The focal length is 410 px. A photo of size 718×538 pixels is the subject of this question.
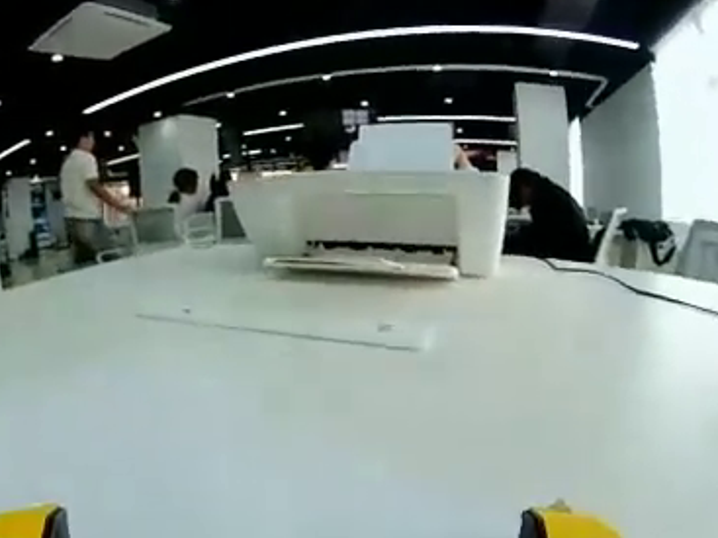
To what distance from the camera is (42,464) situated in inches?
5.05

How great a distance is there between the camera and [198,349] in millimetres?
291

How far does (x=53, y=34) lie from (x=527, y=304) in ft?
11.655

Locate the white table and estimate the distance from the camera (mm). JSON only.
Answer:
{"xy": [312, 441], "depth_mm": 173}

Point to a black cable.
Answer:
(701, 308)

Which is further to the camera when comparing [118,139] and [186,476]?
[118,139]

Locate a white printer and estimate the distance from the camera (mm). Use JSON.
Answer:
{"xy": [380, 218], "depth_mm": 614}

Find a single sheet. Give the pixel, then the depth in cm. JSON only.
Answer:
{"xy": [403, 149], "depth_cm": 84.5}

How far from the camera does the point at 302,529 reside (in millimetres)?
116

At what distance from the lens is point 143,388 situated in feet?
0.715

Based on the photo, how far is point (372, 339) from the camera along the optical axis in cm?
31.4

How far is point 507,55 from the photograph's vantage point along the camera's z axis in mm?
4287

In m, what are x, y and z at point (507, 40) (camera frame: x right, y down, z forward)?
(1.738, -2.588, 3.908)

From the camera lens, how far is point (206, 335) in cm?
32.5

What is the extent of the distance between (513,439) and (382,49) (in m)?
5.027

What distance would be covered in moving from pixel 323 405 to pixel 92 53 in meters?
3.969

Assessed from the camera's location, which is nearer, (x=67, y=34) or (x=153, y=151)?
(x=67, y=34)

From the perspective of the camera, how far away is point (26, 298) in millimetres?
496

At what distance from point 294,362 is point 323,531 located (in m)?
0.156

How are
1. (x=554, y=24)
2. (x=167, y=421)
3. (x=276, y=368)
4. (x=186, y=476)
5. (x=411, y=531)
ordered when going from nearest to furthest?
(x=411, y=531), (x=186, y=476), (x=167, y=421), (x=276, y=368), (x=554, y=24)

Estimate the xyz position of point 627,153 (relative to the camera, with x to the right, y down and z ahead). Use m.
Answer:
(3.266, -1.492, 4.088)
